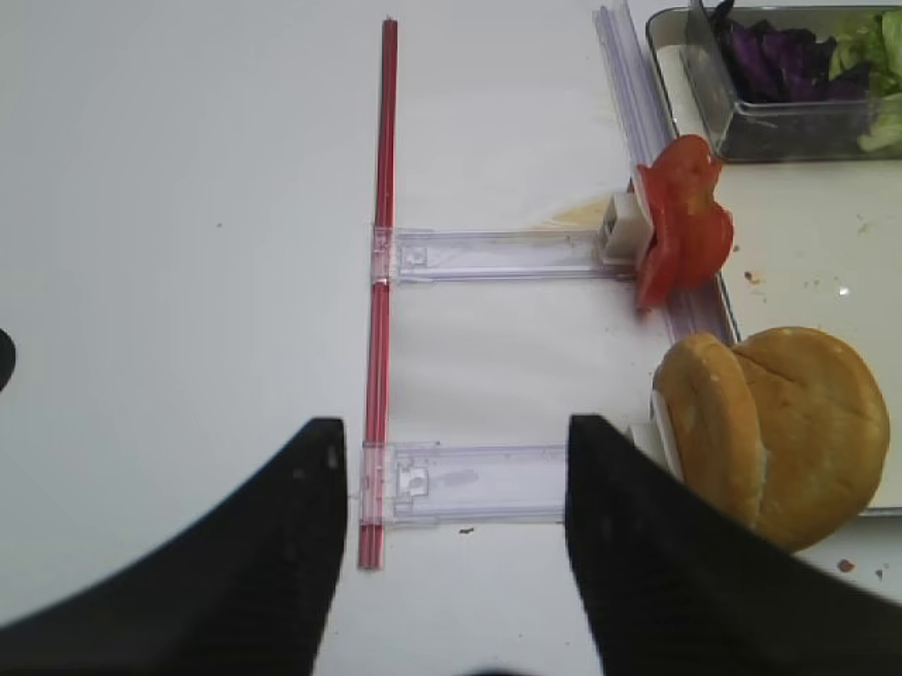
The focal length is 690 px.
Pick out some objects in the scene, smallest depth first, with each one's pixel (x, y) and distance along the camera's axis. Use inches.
bread bun: [713, 416], 10.2 in
bread bun: [823, 418], 10.6 in
red strip: [371, 537], 12.5 in
red tomato slice: [706, 238], 13.8 in
red tomato slice: [658, 269], 13.9 in
red tomato slice: [691, 169], 14.9 in
white tray: [819, 244], 16.1 in
clear plastic container: [737, 130], 16.6 in
purple cabbage: [765, 64], 17.3 in
green lettuce: [861, 40], 18.0 in

